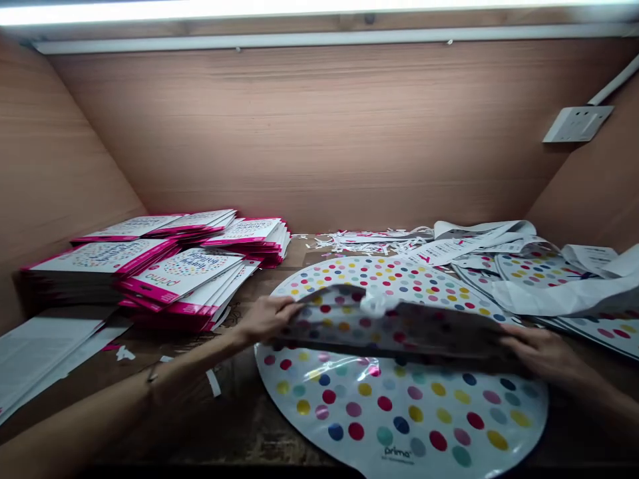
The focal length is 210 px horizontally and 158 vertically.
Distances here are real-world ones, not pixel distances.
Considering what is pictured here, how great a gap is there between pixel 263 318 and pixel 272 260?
0.273 m

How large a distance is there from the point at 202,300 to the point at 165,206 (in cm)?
46.6

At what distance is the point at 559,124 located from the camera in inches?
18.60

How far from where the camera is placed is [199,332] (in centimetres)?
36.4

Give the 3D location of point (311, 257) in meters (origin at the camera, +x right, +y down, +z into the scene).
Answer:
(-0.023, 0.064, 0.577)

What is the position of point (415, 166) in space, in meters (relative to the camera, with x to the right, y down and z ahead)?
(0.278, -0.283, 0.606)

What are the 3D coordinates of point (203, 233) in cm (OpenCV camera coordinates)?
(-26.5, -1.7, 47.8)

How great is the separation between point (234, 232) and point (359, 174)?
41.1cm

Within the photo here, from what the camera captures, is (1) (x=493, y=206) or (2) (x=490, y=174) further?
(1) (x=493, y=206)

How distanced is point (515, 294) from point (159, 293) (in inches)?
25.28

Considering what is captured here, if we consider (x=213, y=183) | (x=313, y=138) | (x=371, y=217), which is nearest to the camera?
(x=313, y=138)

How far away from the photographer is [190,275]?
0.390m

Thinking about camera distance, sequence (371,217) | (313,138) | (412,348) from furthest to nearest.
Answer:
(371,217)
(313,138)
(412,348)

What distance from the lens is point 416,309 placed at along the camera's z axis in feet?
1.009

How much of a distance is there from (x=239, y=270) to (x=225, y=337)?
0.217 metres

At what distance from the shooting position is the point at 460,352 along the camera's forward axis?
296 millimetres

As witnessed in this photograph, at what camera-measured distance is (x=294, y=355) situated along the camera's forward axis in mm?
317

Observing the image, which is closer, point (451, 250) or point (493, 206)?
point (451, 250)

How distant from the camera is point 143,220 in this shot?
21.77 inches

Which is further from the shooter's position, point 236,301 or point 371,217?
point 371,217

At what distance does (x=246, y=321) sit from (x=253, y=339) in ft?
0.093

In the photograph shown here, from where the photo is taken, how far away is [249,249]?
19.62 inches

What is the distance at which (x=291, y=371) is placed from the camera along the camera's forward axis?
296mm
